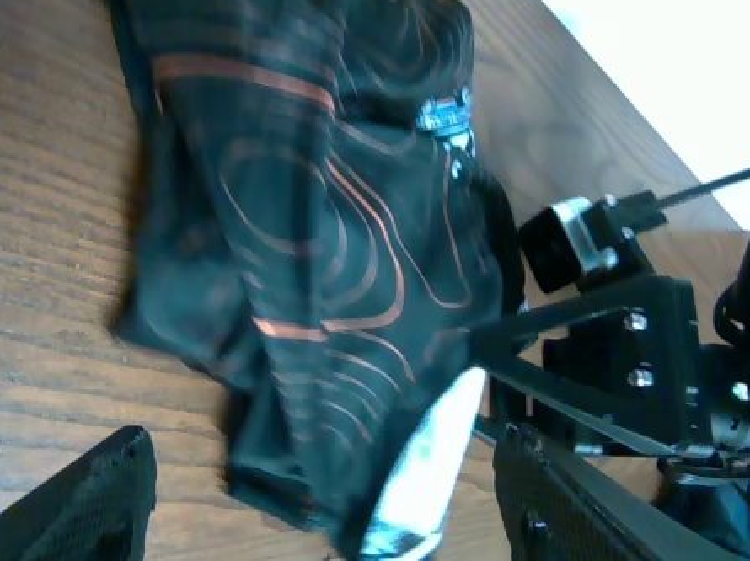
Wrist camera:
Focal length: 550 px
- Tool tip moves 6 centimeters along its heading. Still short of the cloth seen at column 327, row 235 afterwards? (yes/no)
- Yes.
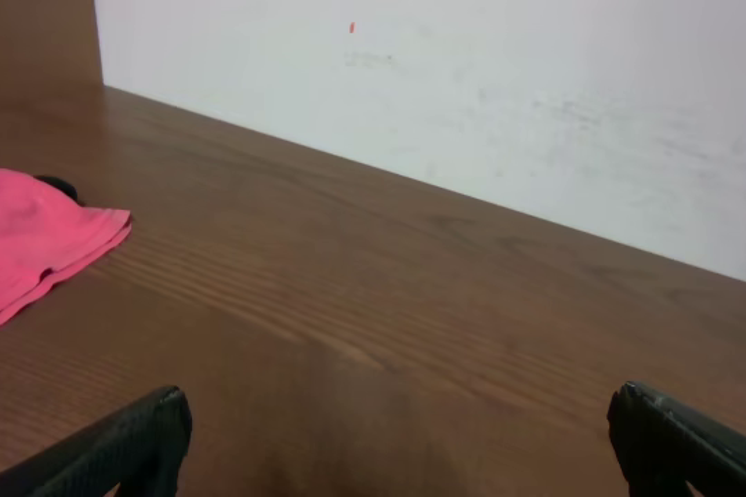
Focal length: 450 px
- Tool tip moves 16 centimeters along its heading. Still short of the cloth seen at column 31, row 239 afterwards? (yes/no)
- Yes.
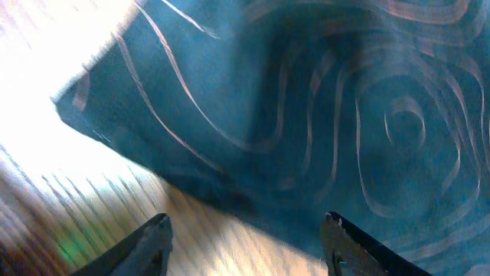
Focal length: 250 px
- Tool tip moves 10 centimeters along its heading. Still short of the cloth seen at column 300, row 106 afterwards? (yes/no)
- No.
